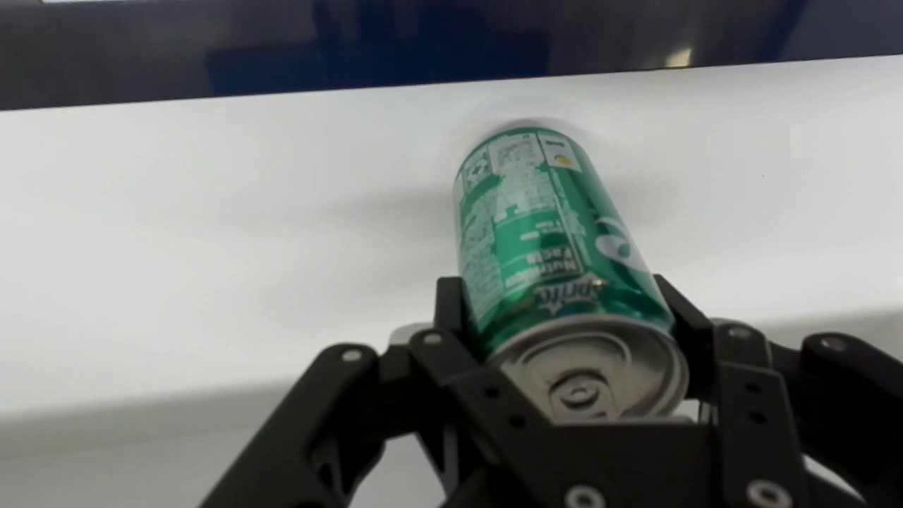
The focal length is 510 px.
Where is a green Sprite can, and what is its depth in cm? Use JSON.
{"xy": [572, 319], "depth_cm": 12.4}
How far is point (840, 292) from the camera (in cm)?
36.4
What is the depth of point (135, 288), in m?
0.26
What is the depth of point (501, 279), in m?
0.14
